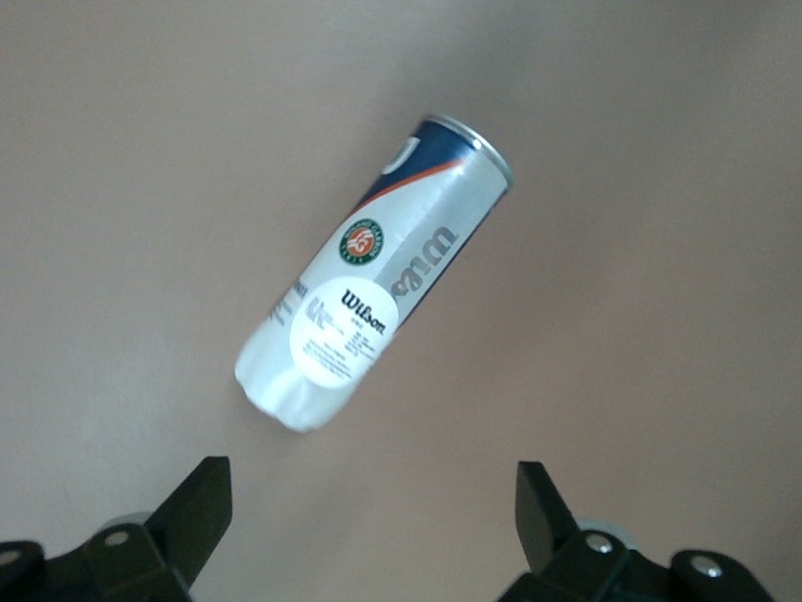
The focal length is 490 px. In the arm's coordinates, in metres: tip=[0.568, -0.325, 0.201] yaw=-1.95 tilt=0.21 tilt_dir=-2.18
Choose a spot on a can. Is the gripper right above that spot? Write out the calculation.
Can: at (305, 360)
Spot straight below the gripper: (342, 377)
Offset right in the image ≈ -0.023 m
Offset up in the image ≈ 0.014 m
Image right, in the arm's axes = (cos(yaw), sin(yaw)) = (cos(-1.95), sin(-1.95)) = (-0.370, -0.929)
Image up, in the arm's axes = (-sin(yaw), cos(yaw)) = (0.929, -0.370)
Move = offset right × image right + offset up × image up = -0.023 × (-0.370, -0.929) + 0.014 × (0.929, -0.370) = (0.022, 0.016) m
Target = tip + move = (0.568, -0.325) + (0.022, 0.016) = (0.590, -0.309) m
Distance to move = √(0.022² + 0.016²) = 0.027 m
Lined up (within 0.02 m)? 0.027 ≥ 0.02, so no
